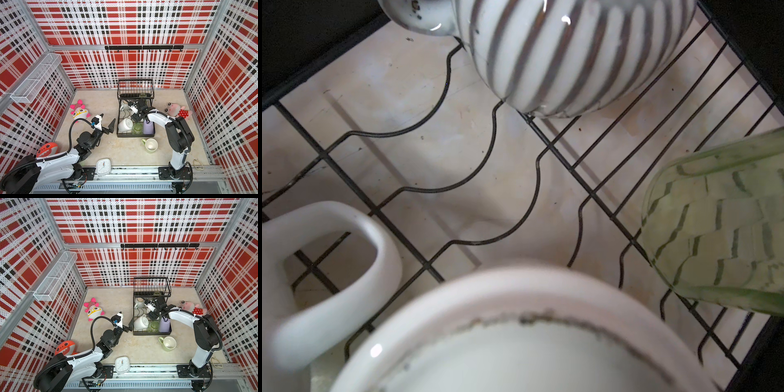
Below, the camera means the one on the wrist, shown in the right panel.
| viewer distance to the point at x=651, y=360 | 2.2 in. |
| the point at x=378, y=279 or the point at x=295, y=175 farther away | The point at x=295, y=175. |
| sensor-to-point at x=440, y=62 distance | 6.3 in. |
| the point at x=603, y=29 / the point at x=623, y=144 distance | 3.5 in. |
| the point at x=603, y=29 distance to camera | 3.8 in. |
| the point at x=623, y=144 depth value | 6.9 in. |
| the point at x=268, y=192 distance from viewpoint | 5.2 in. |
